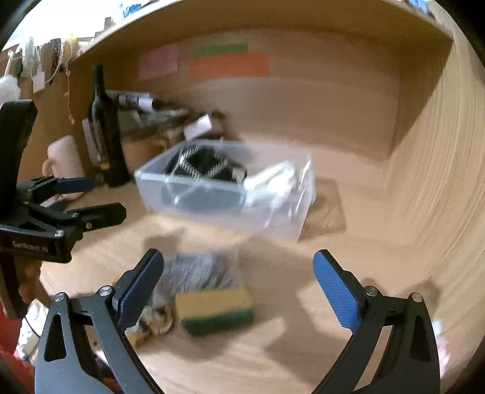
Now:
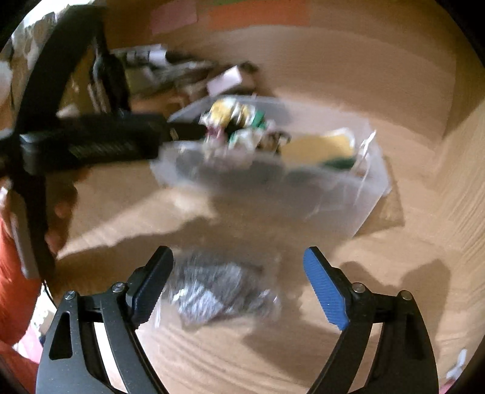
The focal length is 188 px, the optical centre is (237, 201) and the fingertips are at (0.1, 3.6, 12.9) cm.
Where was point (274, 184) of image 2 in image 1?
[236, 206]
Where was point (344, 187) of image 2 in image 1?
[288, 205]
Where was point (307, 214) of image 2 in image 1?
[261, 228]
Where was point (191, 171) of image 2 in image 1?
[173, 199]
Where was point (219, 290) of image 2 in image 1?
[195, 287]
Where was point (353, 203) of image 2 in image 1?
[294, 216]
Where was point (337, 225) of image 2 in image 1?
[285, 234]
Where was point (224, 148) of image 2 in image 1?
[197, 180]
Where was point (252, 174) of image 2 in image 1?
[219, 199]
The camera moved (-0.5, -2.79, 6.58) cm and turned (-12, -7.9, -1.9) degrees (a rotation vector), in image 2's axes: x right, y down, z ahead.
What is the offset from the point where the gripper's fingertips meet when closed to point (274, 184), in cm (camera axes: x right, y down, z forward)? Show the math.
Same point in image 1: (236, 206)
Lens distortion: small
Without the rotation = (236, 206) rotated by (12, 7.9, 1.9) degrees = (263, 166)
Parallax in y = 166 - 184 = -18 px
Pixels from centre = 166 - 201 = -35 px
Depth = (focal length * move down - pixels from centre * move ahead) / parallax = (188 * (-2.79) - (-35) * 6.58) / (-18) = (-524.52 - (-230.3)) / (-18) = -294.22 / (-18) = 16.3 cm
Right of the camera = (x - centre x) * depth / focal length = (274 - 237) * 16.3 / 188 = 3.2 cm
Down from the camera = (y - centre y) * depth / focal length = (184 - 201) * 16.3 / 188 = -1.5 cm
From the fingertips = (right, down, depth) - fingertips = (3.2, -1.5, 16.3) - (0.1, 3.6, 12.9) = (3.1, -5.1, 3.4) cm
Between the fingers? no
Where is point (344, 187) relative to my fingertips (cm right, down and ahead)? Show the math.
Same point in image 1: (288, 205)
Lens distortion: too large to triangulate
Depth by eye: about 12.4 cm
Right of the camera: about 8.0 cm
Down from the camera: about -1.0 cm
From the fingertips = (right, down, depth) - fingertips = (8.0, -1.0, 12.4) - (0.1, 3.6, 12.9) = (7.9, -4.6, -0.5) cm
Between the fingers? no
